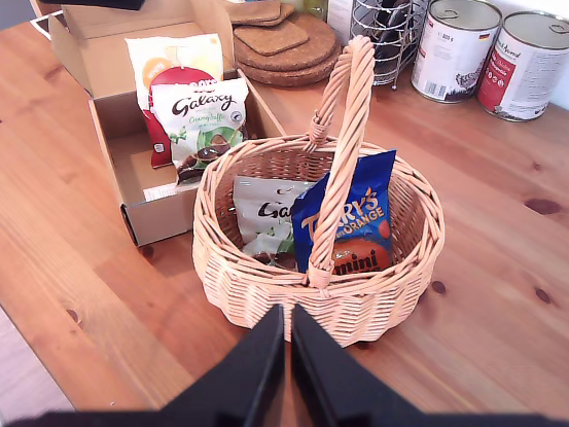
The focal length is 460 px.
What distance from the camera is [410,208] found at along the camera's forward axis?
1.410 ft

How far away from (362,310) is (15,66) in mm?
697

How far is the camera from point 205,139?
0.569 metres

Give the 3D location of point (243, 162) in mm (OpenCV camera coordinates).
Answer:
(-39, -49, 444)

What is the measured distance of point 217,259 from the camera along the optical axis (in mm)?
359

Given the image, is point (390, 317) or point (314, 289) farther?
point (390, 317)

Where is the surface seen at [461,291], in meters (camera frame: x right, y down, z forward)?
(0.183, 0.081, 0.485)

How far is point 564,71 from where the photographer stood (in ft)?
2.104

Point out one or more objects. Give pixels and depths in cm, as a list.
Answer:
- blue bag (359, 213): 41.7 cm
- woven basket (375, 279): 35.4 cm
- white bag (262, 209): 45.9 cm
- cardboard box (113, 60): 71.7 cm

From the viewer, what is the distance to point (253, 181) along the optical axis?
456mm

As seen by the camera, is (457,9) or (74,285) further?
(457,9)

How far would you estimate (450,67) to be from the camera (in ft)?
2.203

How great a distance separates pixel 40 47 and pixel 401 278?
738 mm

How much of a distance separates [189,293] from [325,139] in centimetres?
20.6

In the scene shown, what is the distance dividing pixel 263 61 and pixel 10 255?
0.445 meters

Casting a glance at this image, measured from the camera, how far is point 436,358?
17.11 inches

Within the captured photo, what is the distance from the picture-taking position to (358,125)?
0.902 ft

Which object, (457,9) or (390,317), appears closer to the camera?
(390,317)
